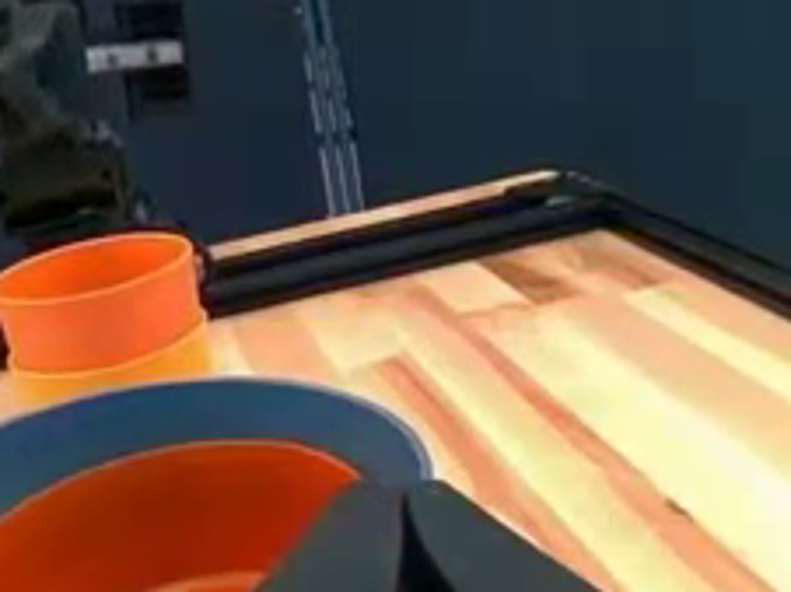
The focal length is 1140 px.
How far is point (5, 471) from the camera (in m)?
0.335
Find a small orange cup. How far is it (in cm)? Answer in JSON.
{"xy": [96, 303], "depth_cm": 40.3}
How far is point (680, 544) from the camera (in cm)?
42.1
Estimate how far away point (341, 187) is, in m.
1.564
